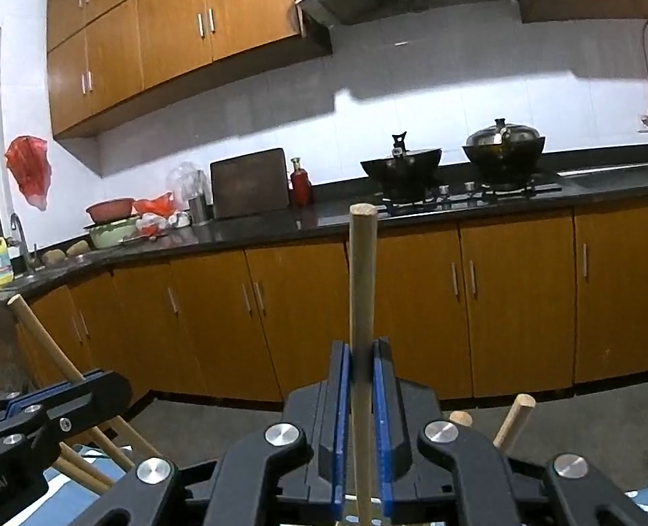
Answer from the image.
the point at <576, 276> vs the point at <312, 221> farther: the point at <312, 221>
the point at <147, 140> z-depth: 2.25 meters
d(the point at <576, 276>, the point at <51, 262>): 2.45 meters
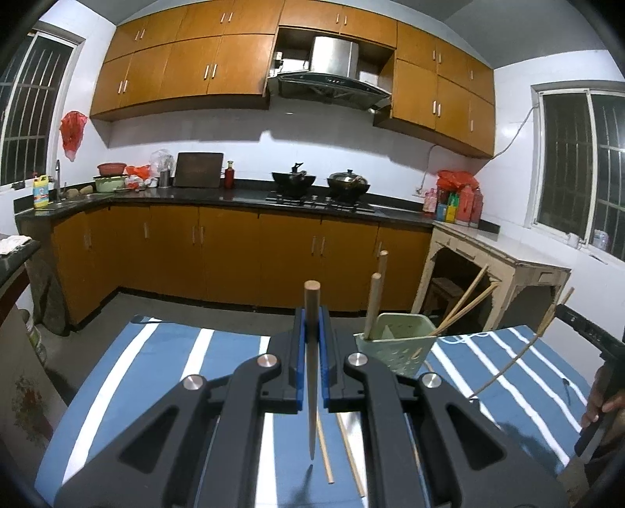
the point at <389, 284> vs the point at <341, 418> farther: the point at <389, 284>
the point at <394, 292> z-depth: 1.71 meters
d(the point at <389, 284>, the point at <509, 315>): 1.07 meters
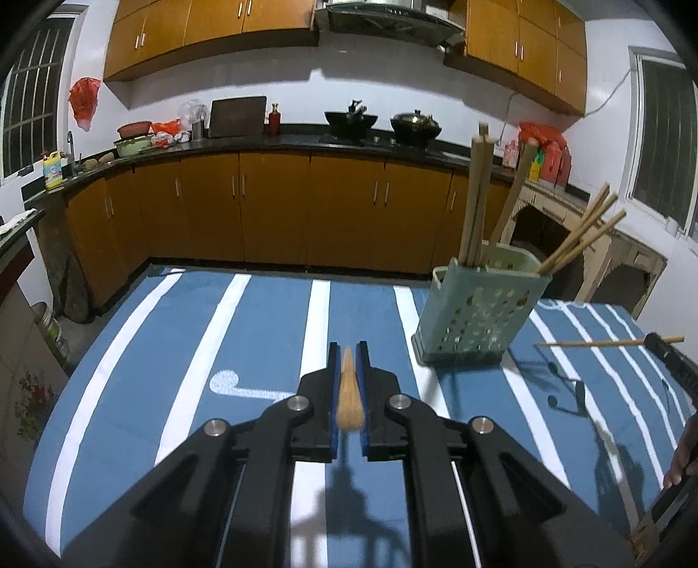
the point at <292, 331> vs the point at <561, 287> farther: the point at <561, 287>
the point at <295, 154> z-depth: 1.23 meters
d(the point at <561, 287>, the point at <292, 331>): 1.51 meters
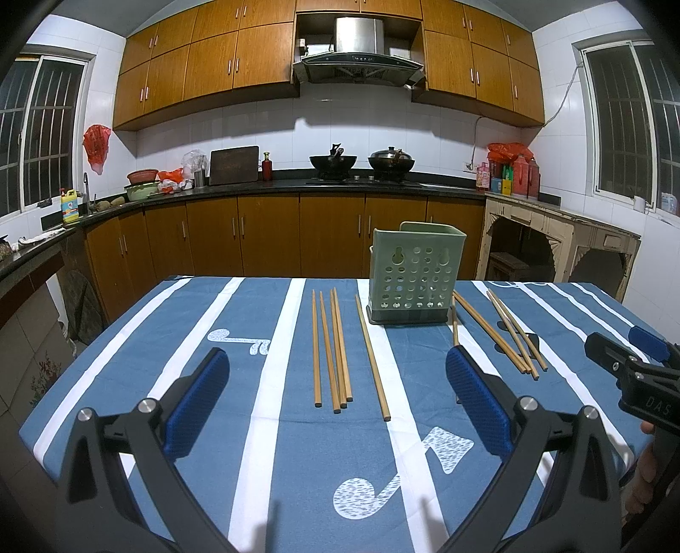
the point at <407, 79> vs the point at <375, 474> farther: the point at <407, 79>
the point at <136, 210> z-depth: 1.36 meters
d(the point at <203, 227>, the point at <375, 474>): 1.69 meters
